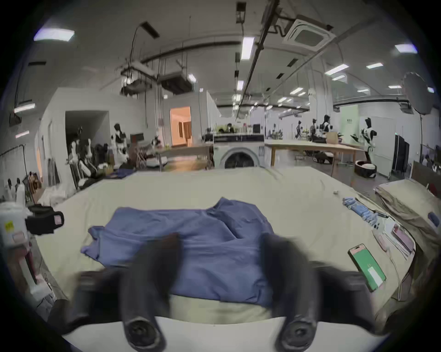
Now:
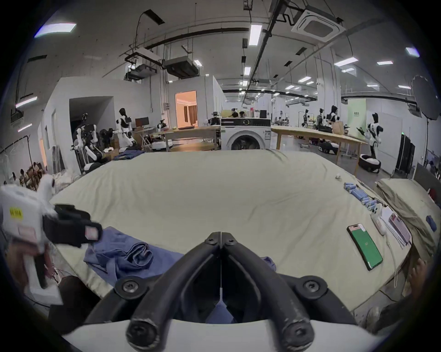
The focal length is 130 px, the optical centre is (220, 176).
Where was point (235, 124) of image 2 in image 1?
[228, 141]
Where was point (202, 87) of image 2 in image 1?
[196, 103]
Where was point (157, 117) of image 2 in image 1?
[151, 134]
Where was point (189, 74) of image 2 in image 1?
[183, 89]
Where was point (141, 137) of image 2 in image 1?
[136, 153]
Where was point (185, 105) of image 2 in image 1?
[179, 121]
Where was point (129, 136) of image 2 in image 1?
[124, 152]
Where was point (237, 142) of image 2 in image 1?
[231, 159]
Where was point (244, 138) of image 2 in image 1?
[238, 155]
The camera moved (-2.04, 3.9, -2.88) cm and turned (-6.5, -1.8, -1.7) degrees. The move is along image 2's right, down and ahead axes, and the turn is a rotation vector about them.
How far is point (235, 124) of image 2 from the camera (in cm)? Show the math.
Same point in image 1: (228, 141)
Lens distortion: small
Without the rotation = (228, 141) rotated by (6.5, 1.8, 1.7) degrees = (234, 125)
Disparity in x = 234 − 235 = -1 px, too small to triangulate
Estimated depth ≈ 139.6 cm
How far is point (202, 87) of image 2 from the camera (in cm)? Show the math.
Same point in image 1: (196, 103)
Lens distortion: too large to triangulate
Estimated depth ≈ 531.7 cm
